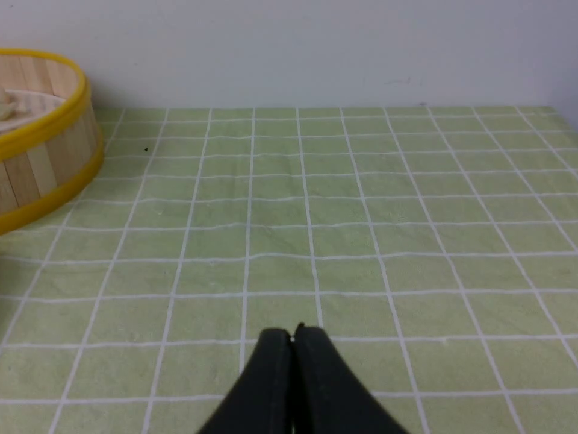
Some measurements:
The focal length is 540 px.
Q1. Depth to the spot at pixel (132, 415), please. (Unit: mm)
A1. roughly 281 mm

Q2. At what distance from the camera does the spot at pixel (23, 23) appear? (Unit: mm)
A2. roughly 549 mm

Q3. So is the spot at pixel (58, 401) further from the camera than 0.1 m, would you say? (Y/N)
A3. Y

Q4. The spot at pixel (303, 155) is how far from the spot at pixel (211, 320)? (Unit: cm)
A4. roughly 22.4 cm

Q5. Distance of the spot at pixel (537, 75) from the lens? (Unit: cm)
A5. roughly 56.9 cm

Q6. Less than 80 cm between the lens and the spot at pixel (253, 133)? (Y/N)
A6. Y

